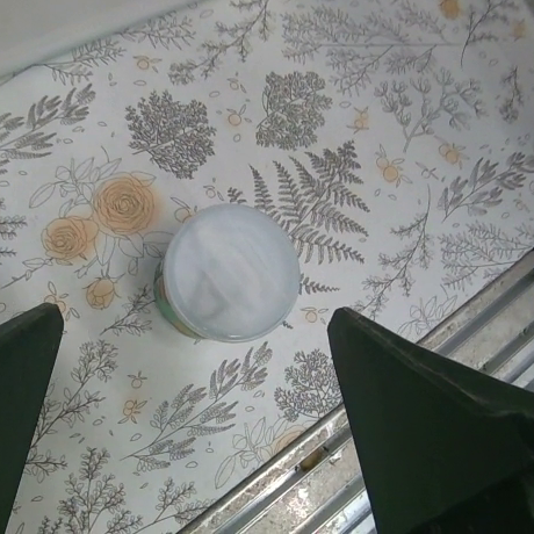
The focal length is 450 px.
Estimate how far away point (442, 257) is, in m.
0.327
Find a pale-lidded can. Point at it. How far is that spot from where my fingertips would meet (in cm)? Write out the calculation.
Where the fingertips would meet: pixel (189, 318), depth ≈ 14.9 cm
Pale-lidded can: pixel (228, 272), depth ≈ 21.9 cm
Ahead = object depth - fingertip depth = 21.9 - 14.9 = 7.0 cm
Right of the fingertips ≈ 1.7 cm
Down from the fingertips ≈ -1.3 cm
Straight-line distance = √(ahead² + right² + down²) = √(7.0² + 1.7² + (-1.3)²) = 7.3 cm
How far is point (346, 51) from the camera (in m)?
0.342
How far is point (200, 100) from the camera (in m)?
0.309
